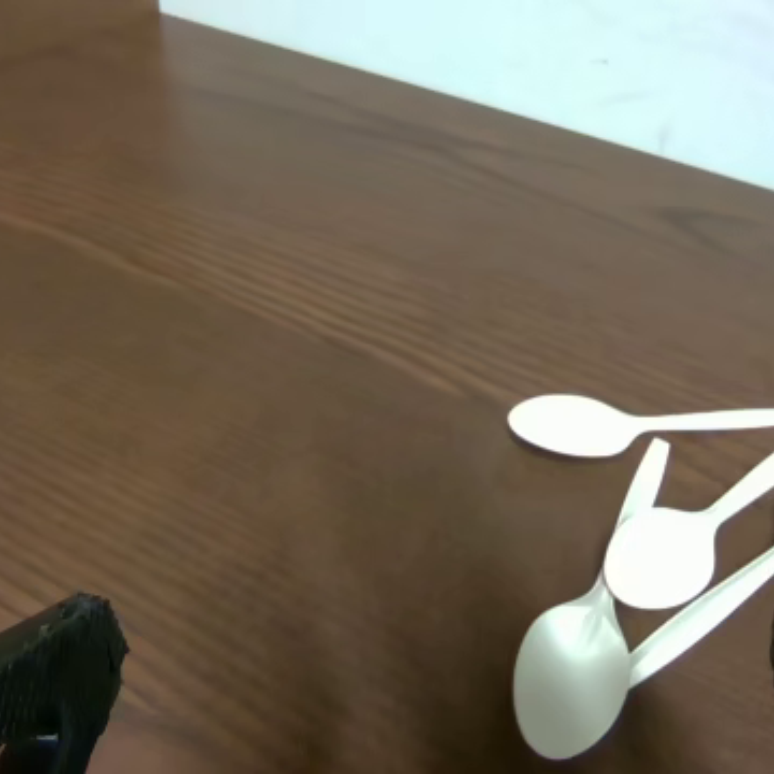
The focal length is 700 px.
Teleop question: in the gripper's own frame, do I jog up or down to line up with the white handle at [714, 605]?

down

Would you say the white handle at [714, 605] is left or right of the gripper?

right

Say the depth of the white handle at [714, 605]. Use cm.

26.5

